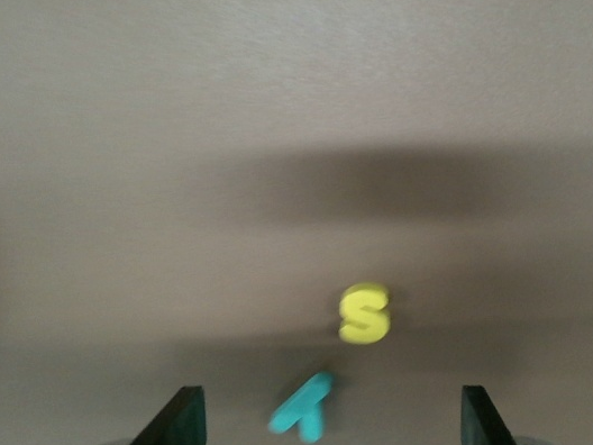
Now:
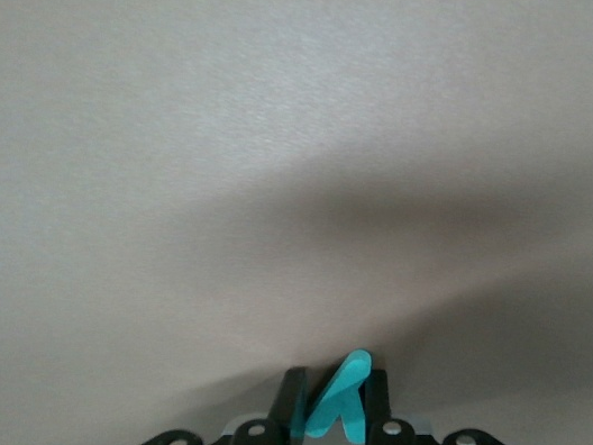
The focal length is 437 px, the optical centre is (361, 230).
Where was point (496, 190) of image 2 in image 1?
[451, 286]
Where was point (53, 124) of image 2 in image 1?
[121, 139]
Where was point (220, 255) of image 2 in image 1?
[228, 275]
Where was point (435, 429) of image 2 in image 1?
[354, 439]
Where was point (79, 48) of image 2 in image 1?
[157, 88]
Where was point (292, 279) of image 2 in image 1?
[278, 307]
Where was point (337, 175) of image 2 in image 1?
[334, 242]
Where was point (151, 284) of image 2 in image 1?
[167, 281]
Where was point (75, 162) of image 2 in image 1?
[131, 173]
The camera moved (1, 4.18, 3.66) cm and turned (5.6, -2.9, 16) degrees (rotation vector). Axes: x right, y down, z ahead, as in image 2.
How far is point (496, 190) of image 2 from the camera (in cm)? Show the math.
Match in image 1: (451, 286)
Lens distortion: small
Corrected for the turn = (451, 286) rotated by (-5.6, 2.9, -16) degrees = (494, 299)
Parallax in y = 299 - 190 = 109 px
Pixels from centre = 299 - 230 = 69 px
Depth = (focal length * move down - pixels from centre * move ahead) / parallax = (437 * 4.18 - 69 * 3.66) / 109 = (1826.66 - 252.54) / 109 = 1574.12 / 109 = 14.4 cm
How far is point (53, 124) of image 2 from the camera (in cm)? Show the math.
Match in image 1: (121, 139)
Lens distortion: small
Corrected for the turn = (121, 139) rotated by (-5.6, 2.9, -16) degrees = (141, 248)
Parallax in y = 248 - 124 = 124 px
Pixels from centre = 248 - 230 = 18 px
Depth = (focal length * move down - pixels from centre * move ahead) / parallax = (437 * 4.18 - 18 * 3.66) / 124 = (1826.66 - 65.88) / 124 = 1760.78 / 124 = 14.2 cm
